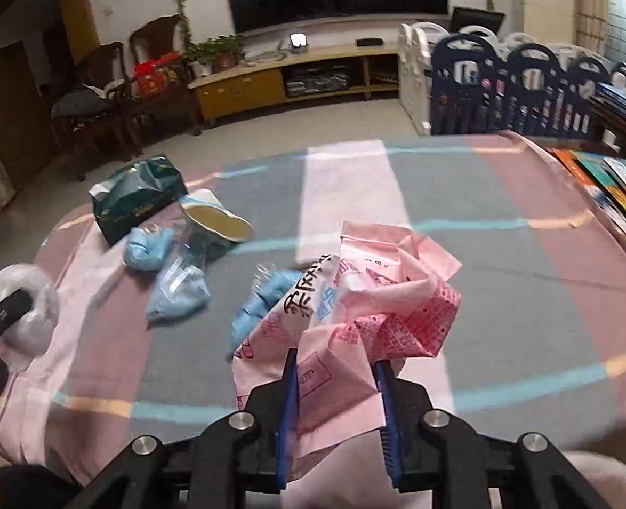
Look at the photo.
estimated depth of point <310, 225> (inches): 15.9
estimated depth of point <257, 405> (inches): 3.2
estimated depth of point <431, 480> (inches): 2.2
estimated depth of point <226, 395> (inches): 10.0
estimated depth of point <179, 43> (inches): 85.0
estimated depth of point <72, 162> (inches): 111.9
